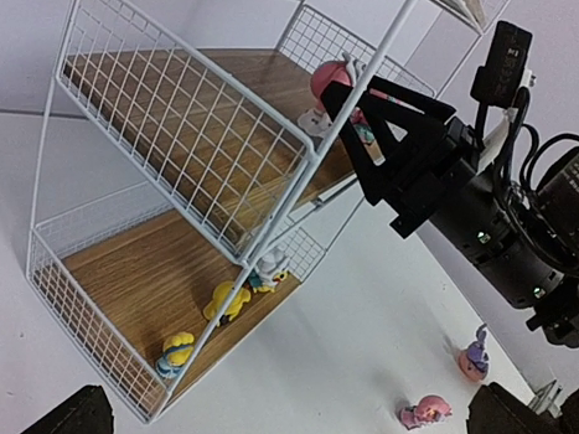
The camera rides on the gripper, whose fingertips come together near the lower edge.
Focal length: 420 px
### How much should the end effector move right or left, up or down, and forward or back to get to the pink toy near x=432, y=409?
6.7 inches to the right / 13.2 inches down / 9.3 inches forward

